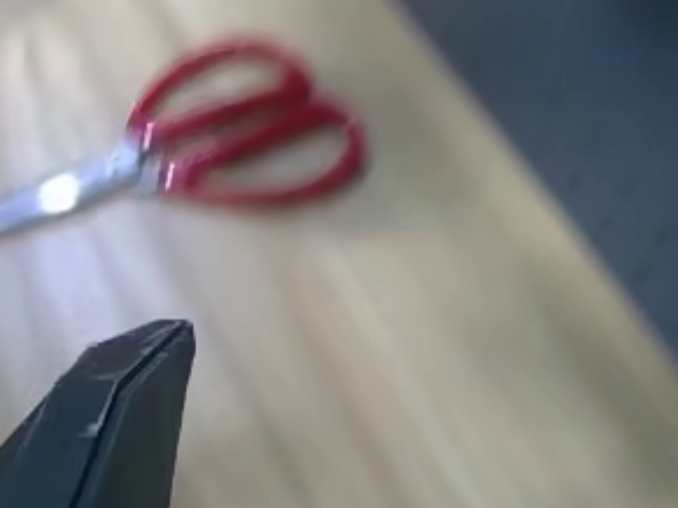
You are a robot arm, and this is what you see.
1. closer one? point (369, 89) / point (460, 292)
point (460, 292)
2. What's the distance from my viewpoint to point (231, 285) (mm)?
about 337 mm
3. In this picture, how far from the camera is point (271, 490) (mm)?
about 288 mm
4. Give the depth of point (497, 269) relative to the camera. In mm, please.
about 354 mm
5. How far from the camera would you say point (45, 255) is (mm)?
about 338 mm
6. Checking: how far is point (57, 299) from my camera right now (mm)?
about 327 mm
